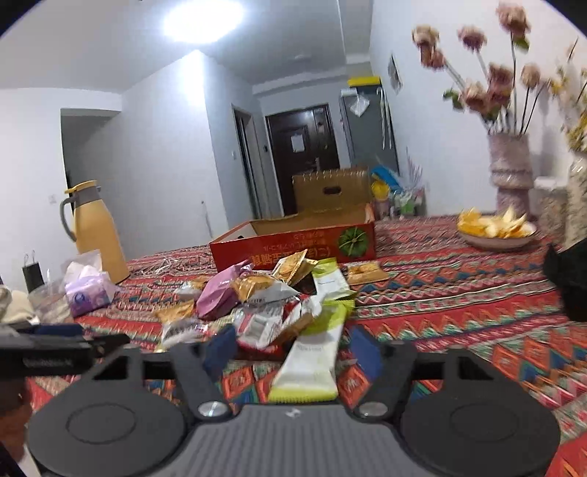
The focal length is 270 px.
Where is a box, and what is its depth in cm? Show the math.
Position in the image: (343, 234)
Endpoints: (210, 248), (374, 231)
Size in pixels = sqrt((374 - 210)^2 + (248 - 231)^2) = 165 px
True size ≈ 32.2 cm
Depth = focal length * true size / size in pixels = 270 * 32.2 / 165 = 52.7 cm
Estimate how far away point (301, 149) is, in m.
4.637
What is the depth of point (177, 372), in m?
0.071
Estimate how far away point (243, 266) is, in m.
0.402
